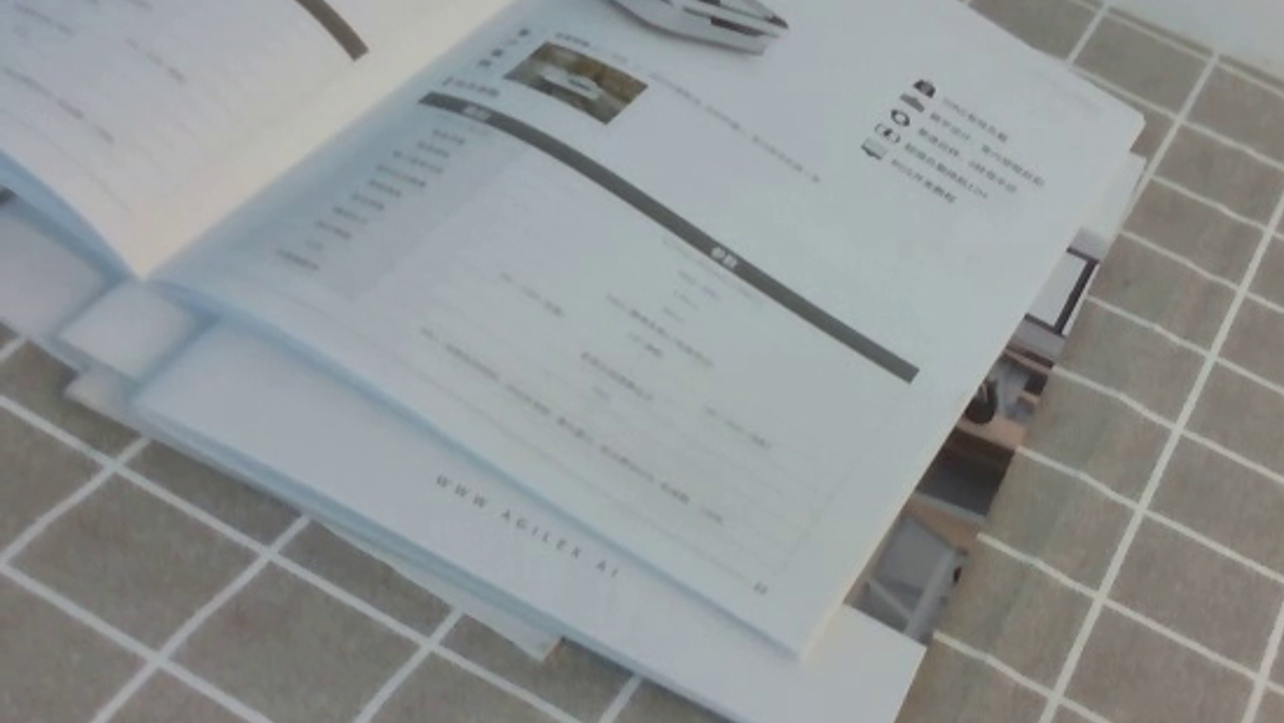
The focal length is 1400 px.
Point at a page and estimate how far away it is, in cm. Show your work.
Location: (688, 256)
Edge pixels: (442, 66), (970, 396)
Span in the image = √((970 − 442)² + (396 − 66)²) = 623 px
Physical span ≈ 20.4 cm
Distance from the camera = focal length × physical span ÷ span in the image = 1400 × 20.4 ÷ 623 = 45.8 cm
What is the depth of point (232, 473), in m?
0.374
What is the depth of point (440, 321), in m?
0.393
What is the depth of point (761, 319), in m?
0.424
